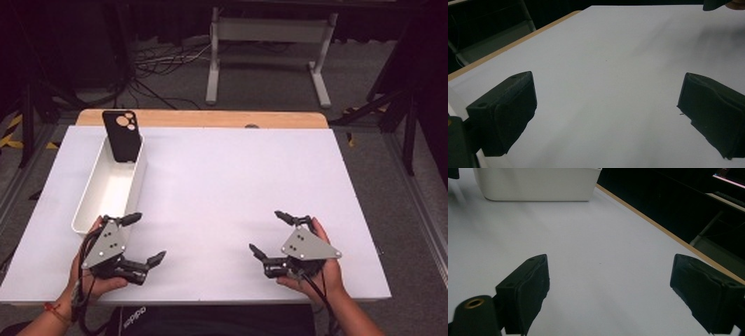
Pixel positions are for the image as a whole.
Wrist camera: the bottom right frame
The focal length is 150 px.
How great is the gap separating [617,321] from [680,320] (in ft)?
0.33

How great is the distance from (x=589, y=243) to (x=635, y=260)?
97 millimetres

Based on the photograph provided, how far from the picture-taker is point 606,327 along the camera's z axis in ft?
0.58

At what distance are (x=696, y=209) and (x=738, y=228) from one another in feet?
1.34

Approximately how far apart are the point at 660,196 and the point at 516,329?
5.547 feet

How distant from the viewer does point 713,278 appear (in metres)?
0.07

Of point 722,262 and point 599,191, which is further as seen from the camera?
point 722,262

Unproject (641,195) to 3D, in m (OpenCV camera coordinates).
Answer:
(0.462, -0.571, 1.541)

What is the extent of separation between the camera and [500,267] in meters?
0.20

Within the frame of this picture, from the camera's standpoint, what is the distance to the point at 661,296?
24.5 cm

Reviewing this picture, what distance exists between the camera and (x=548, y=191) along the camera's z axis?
1.150ft

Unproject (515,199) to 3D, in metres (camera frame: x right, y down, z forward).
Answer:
(-0.170, -0.110, 0.319)

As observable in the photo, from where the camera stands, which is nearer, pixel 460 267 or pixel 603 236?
pixel 460 267

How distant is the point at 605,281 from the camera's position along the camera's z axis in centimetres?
23.3

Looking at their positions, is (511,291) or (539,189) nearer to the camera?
(511,291)

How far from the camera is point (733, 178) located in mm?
1241

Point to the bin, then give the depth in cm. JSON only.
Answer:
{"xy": [535, 185], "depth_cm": 32.1}

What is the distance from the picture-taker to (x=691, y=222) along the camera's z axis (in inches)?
68.09
